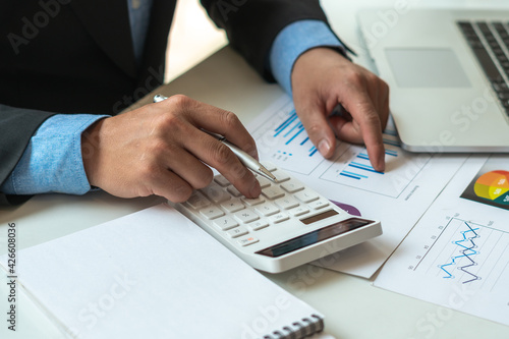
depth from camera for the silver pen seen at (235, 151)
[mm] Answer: Approx. 770 millimeters
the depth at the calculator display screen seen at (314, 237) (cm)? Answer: Approx. 70.1 centimeters
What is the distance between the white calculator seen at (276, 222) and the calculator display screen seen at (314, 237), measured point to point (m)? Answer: Approx. 0.036 meters
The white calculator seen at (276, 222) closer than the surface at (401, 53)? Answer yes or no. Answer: Yes
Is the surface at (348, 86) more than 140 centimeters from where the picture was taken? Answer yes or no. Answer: No
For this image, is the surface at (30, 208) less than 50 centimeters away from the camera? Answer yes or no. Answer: No
